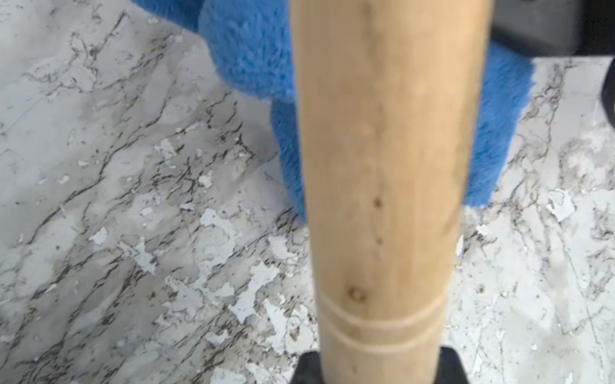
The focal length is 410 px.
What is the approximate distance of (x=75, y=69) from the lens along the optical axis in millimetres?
224

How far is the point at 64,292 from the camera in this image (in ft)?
0.613

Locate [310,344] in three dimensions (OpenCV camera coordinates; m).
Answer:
(0.003, 0.063, 0.197)

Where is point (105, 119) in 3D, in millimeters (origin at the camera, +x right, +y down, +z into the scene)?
(-98, -35, 217)

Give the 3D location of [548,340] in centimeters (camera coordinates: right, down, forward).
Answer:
(13.2, 7.5, 21.9)

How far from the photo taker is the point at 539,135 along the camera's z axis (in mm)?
275

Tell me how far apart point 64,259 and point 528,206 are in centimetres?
24.8

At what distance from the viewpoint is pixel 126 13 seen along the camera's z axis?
24.2 cm

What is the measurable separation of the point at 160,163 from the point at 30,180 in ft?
0.171

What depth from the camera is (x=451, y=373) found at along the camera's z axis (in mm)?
86

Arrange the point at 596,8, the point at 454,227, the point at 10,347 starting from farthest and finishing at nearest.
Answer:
1. the point at 10,347
2. the point at 596,8
3. the point at 454,227

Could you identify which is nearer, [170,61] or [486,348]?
[486,348]

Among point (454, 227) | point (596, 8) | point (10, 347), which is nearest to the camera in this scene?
point (454, 227)

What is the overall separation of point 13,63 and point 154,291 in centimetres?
13.0

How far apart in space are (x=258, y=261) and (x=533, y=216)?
17.1cm

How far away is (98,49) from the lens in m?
0.230

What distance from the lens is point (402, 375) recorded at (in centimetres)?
7.0

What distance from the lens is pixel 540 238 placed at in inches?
9.55

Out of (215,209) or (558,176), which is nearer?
(215,209)

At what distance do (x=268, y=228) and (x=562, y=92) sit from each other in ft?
0.834

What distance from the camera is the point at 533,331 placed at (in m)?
0.219

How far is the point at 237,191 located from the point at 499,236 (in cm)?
15.3

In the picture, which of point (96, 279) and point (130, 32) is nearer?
point (96, 279)
